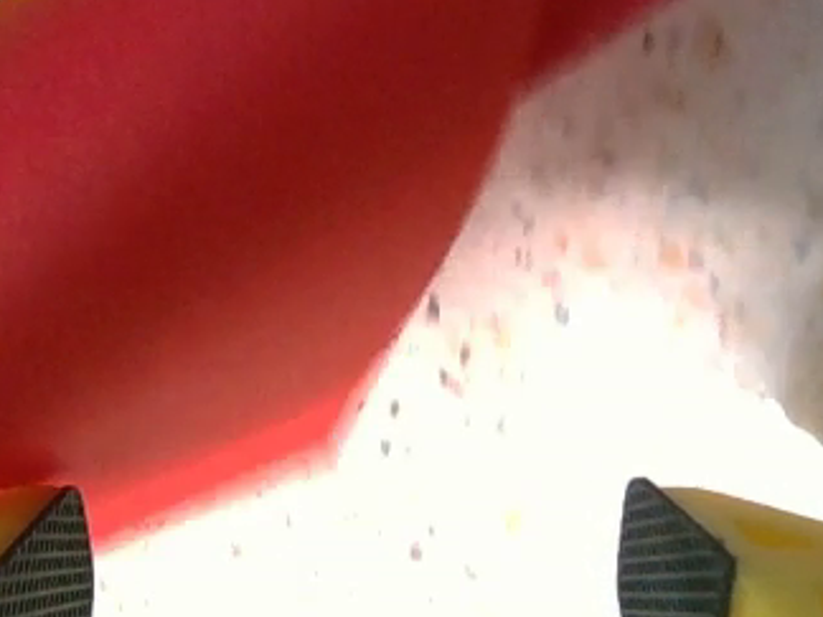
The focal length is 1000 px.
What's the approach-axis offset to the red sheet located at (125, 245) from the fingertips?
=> 0.9 centimeters
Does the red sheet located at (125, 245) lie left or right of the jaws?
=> left
